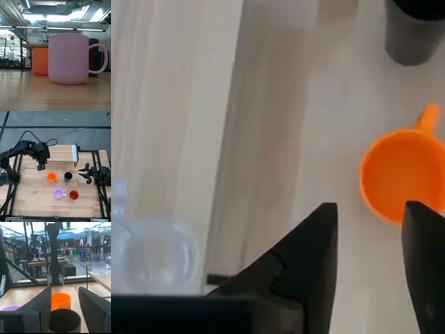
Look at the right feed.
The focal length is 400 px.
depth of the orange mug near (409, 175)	39.5 centimeters
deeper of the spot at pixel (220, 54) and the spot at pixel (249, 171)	The spot at pixel (249, 171)
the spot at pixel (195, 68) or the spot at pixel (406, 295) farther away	The spot at pixel (406, 295)
